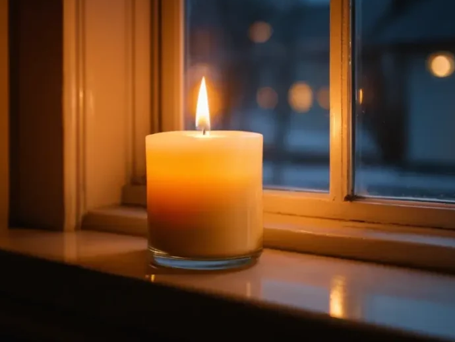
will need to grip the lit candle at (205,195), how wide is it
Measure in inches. I'd estimate 2.8 inches.
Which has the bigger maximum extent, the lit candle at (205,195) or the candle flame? The lit candle is bigger in reality.
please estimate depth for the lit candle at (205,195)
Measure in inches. 22.1 inches, roughly.
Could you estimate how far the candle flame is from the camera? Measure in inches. Depth: 23.9 inches.
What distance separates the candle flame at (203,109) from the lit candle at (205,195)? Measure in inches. I'd say 2.8 inches.
